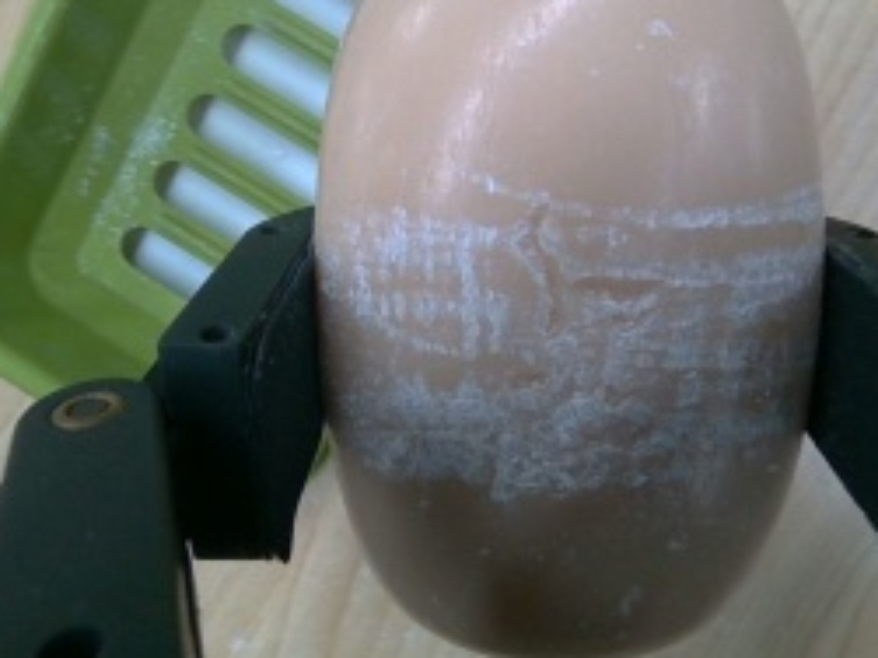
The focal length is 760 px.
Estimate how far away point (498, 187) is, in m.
0.063
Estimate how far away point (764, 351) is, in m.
0.072
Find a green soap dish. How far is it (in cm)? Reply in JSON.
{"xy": [148, 141], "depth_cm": 16.7}
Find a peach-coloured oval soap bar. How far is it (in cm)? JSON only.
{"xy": [568, 215], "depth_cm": 6.4}
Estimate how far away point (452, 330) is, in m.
0.067
